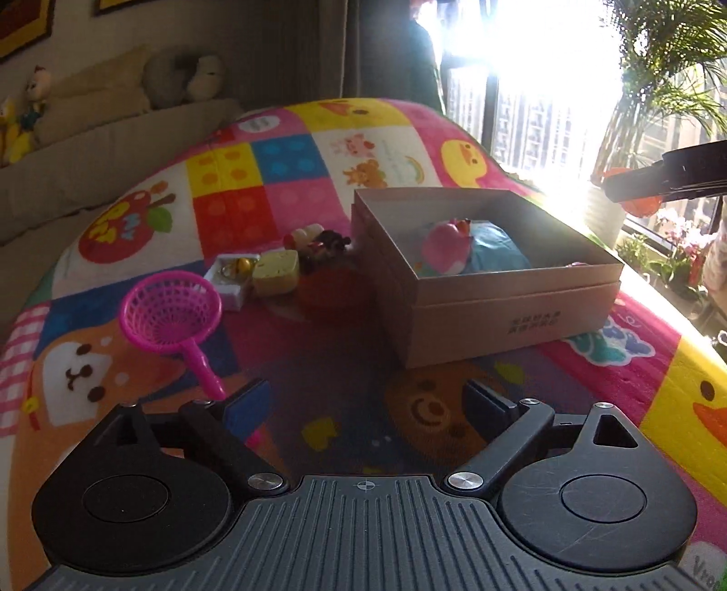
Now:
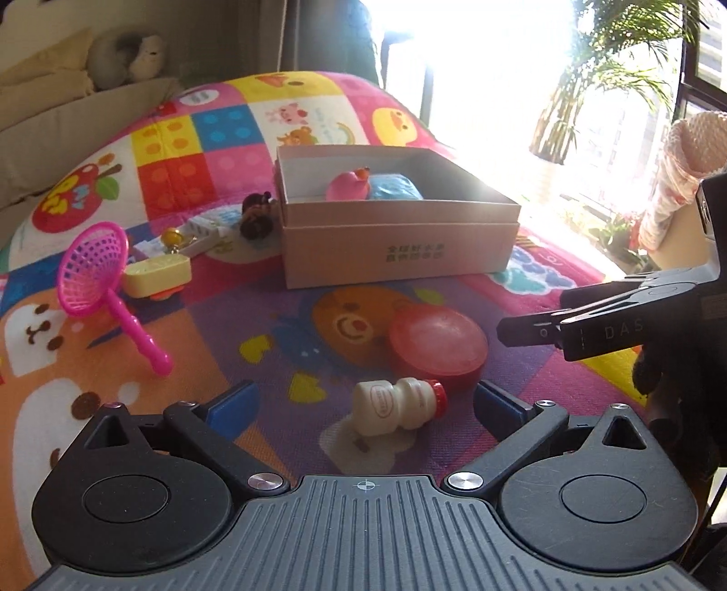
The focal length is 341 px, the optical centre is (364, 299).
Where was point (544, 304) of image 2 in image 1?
[625, 377]
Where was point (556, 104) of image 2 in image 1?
[617, 132]
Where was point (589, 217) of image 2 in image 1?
[651, 251]
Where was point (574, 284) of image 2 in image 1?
[652, 350]
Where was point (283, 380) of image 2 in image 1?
[350, 474]
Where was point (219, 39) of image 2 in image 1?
[278, 61]
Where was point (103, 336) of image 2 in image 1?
[149, 395]
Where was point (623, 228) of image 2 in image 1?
[684, 263]
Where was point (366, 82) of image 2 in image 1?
[432, 112]
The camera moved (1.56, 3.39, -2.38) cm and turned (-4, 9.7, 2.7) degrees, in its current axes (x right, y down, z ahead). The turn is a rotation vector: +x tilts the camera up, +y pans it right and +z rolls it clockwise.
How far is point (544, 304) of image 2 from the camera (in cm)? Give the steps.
In image 1: (625, 377)
Lens distortion: too large to triangulate
Depth by eye ≈ 26.7 cm
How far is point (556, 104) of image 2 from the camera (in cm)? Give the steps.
In image 1: (617, 132)
Lens distortion: too large to triangulate
Depth by eye ≈ 139.8 cm
